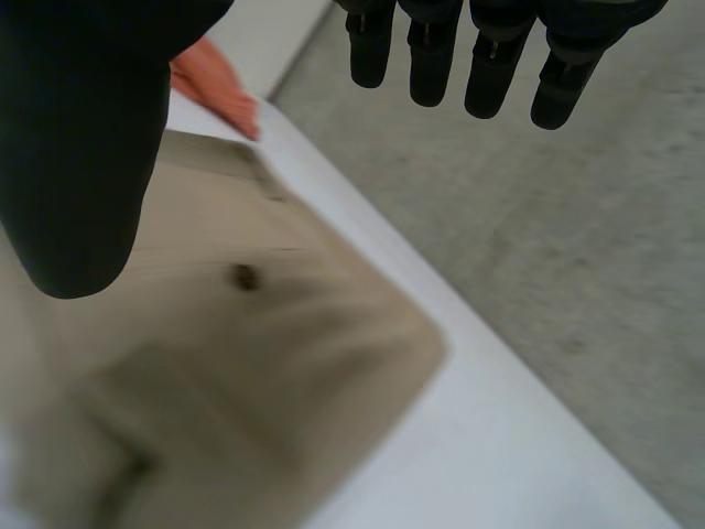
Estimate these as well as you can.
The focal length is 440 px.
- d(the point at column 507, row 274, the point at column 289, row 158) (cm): 39.0
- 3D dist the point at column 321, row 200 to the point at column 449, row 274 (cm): 26.6
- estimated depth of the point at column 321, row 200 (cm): 61.6
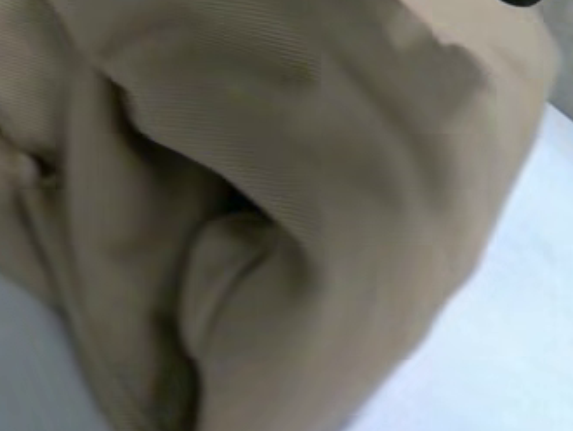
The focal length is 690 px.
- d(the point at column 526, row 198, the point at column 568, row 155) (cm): 15.8
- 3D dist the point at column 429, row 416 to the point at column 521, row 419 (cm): 3.6
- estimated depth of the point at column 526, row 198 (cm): 34.8
